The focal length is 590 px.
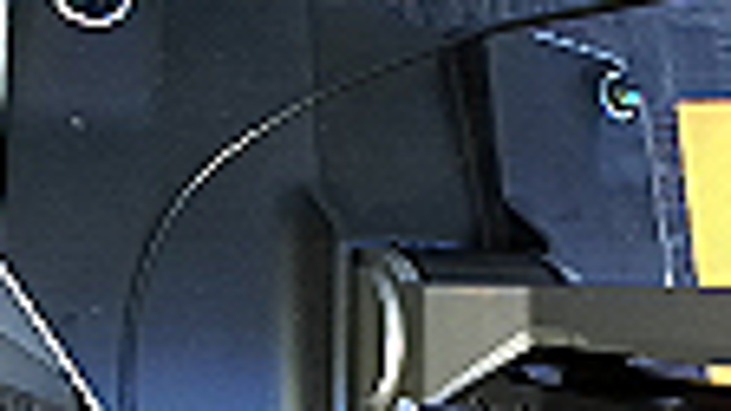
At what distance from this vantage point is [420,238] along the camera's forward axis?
52.5 centimetres

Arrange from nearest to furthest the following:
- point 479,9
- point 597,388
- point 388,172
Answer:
point 597,388 < point 388,172 < point 479,9

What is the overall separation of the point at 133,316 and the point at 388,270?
6.86 inches

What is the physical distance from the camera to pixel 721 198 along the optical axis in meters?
1.249

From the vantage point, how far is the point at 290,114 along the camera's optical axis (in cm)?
46.9

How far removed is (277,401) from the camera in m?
0.404

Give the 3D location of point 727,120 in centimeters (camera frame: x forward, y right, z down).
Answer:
(128.1, 75.3, -17.4)

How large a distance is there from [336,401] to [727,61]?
4.130 feet

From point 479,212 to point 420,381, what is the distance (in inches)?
9.16

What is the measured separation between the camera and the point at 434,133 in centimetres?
57.7

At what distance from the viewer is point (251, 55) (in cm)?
46.6

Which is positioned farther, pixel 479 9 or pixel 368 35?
pixel 479 9

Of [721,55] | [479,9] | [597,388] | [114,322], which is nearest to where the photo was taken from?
[597,388]

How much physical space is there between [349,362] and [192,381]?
11.1 centimetres

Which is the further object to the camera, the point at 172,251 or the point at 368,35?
the point at 368,35

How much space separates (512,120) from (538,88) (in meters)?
0.058

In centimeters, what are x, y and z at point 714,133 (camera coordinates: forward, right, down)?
(125.6, 71.4, -14.4)

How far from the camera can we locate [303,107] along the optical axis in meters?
0.477

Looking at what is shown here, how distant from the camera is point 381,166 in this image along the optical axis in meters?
0.532

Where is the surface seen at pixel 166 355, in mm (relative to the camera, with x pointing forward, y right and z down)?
(379, -134, 101)

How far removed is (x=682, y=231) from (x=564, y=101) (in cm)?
70.3

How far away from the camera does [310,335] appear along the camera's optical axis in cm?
42.2
